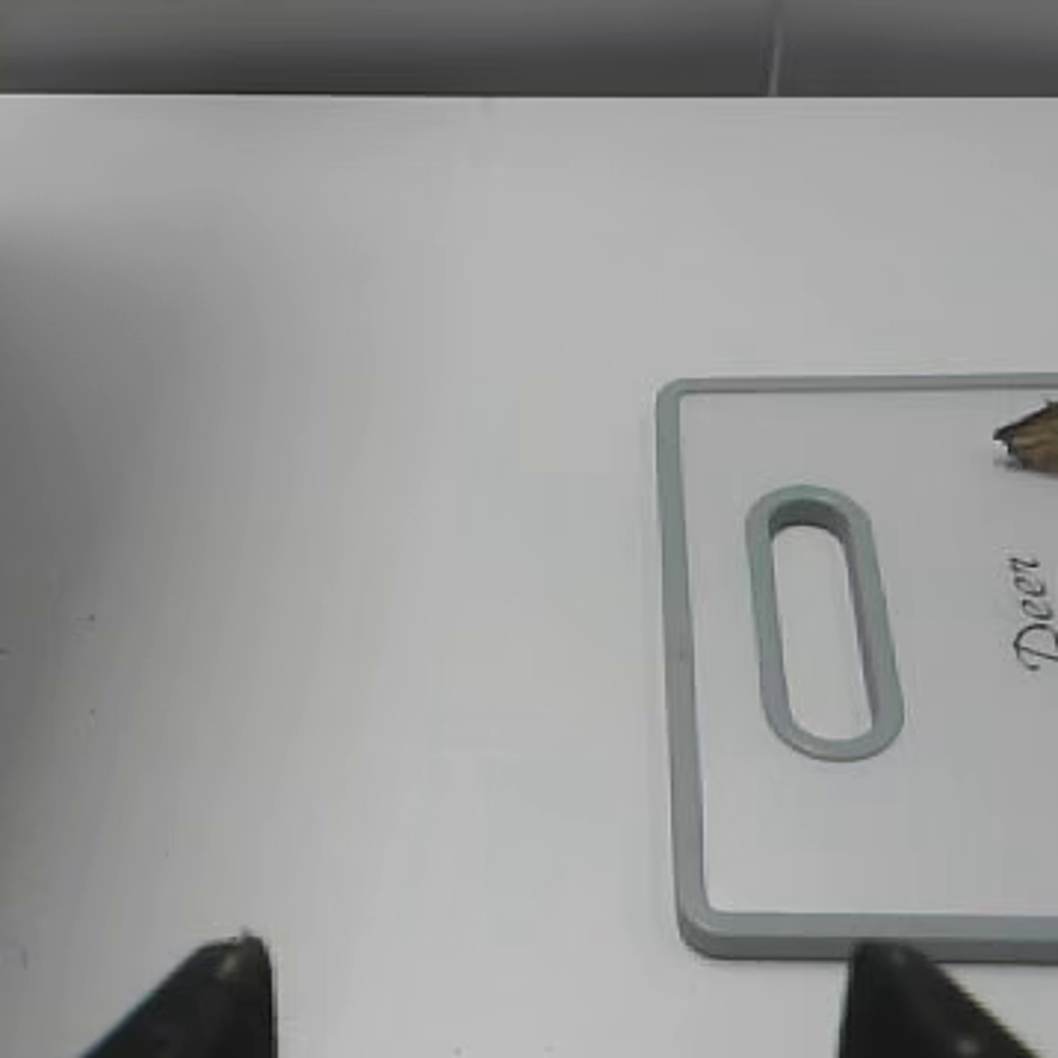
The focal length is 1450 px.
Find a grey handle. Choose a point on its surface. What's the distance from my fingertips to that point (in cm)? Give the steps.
Where the fingertips would meet: at (555, 1054), depth ~ 12.0 cm
Grey handle: at (826, 509), depth ~ 47.5 cm
Ahead = object depth - fingertip depth = 47.5 - 12.0 = 35.5 cm
Right of the fingertips ~ 9.5 cm
Down from the fingertips ~ -8.2 cm
Distance = sqrt(ahead**2 + right**2 + down**2) = sqrt(35.5**2 + 9.5**2 + (-8.2)**2) = 37.7 cm
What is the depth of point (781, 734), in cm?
41.7
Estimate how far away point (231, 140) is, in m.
0.643
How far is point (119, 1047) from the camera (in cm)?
9.8
